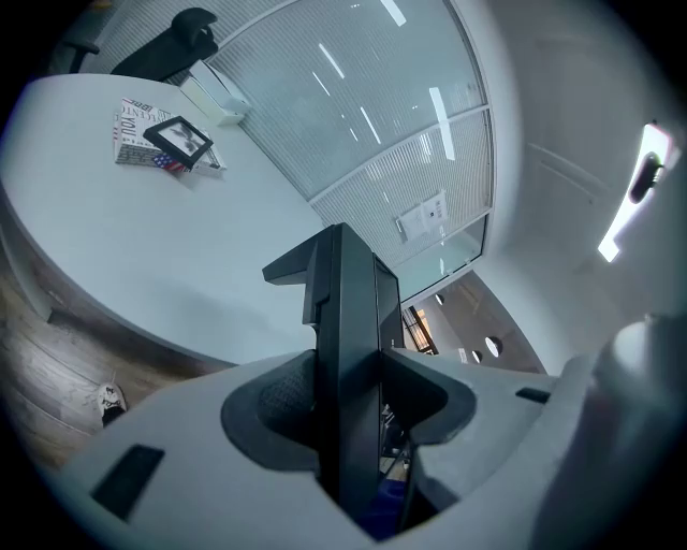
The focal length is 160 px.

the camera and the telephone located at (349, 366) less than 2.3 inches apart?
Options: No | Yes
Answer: No
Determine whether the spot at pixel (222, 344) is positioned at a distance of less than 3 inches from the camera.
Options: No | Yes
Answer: No
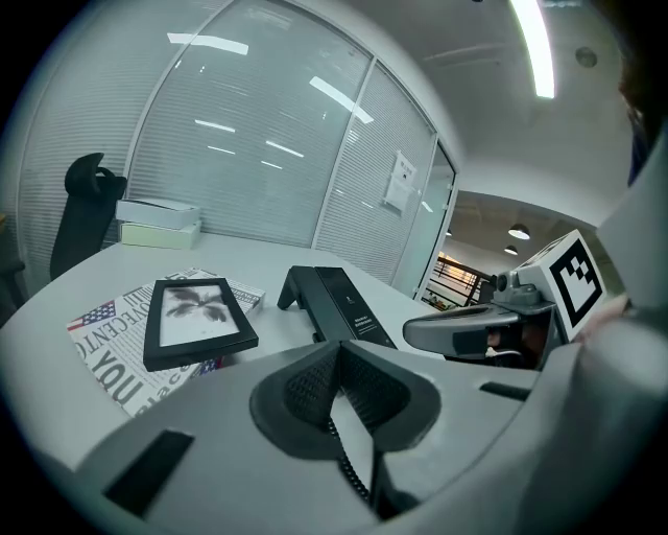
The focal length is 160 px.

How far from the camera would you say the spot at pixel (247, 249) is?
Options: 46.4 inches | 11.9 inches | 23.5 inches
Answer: 23.5 inches
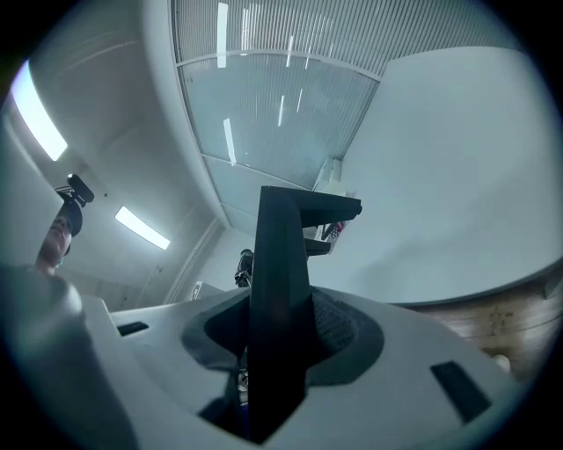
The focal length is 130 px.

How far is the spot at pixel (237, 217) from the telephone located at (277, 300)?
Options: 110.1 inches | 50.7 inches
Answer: 110.1 inches
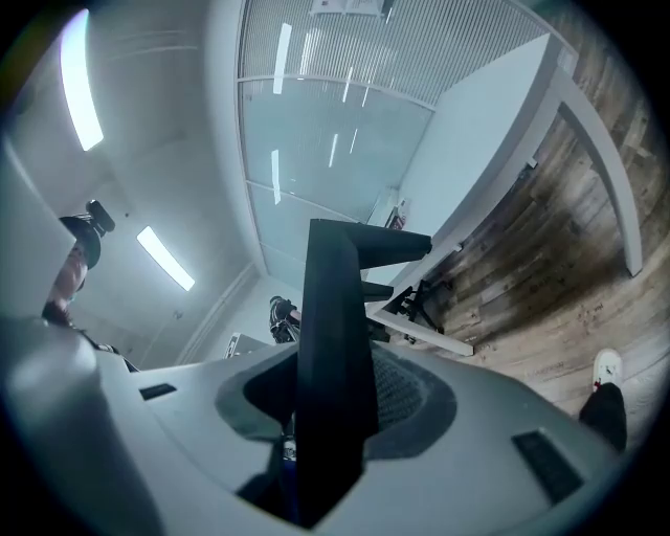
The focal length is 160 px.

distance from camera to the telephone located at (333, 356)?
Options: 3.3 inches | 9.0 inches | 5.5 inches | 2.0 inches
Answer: 3.3 inches
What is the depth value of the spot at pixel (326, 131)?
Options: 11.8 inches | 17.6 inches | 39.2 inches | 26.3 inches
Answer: 39.2 inches
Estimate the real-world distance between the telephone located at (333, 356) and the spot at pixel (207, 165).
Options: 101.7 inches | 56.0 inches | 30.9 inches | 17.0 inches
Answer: 101.7 inches
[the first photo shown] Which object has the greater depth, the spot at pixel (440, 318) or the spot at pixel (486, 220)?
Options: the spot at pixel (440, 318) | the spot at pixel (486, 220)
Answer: the spot at pixel (440, 318)
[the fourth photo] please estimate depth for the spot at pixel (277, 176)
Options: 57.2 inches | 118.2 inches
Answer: 57.2 inches
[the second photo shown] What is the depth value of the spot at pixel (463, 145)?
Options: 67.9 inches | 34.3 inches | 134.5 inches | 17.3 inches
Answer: 67.9 inches
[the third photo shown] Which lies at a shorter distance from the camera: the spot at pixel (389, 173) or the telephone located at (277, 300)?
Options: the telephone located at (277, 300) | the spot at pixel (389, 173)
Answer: the telephone located at (277, 300)
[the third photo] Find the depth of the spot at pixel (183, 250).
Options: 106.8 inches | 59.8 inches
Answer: 106.8 inches
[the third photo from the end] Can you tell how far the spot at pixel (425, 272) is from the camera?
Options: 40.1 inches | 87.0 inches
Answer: 87.0 inches
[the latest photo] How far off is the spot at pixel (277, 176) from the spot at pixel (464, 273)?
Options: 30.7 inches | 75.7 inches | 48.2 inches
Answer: 75.7 inches
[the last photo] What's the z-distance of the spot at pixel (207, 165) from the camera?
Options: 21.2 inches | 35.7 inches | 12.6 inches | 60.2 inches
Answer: 60.2 inches
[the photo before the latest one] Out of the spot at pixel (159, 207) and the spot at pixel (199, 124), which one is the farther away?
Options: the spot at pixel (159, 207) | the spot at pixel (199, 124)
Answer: the spot at pixel (159, 207)
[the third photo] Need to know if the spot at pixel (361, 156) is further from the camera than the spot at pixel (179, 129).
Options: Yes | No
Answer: No
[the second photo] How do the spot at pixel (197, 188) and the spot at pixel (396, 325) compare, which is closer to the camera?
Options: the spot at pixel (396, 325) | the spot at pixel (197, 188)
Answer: the spot at pixel (396, 325)
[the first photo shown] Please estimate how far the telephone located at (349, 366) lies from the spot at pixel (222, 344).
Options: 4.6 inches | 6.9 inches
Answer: 6.9 inches
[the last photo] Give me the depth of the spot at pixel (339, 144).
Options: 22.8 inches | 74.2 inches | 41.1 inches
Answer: 41.1 inches
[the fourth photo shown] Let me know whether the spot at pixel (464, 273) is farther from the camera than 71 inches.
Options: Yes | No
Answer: No
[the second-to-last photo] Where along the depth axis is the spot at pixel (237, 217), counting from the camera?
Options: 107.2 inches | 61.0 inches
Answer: 107.2 inches
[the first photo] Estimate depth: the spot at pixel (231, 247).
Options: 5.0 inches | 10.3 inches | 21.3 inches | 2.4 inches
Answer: 10.3 inches
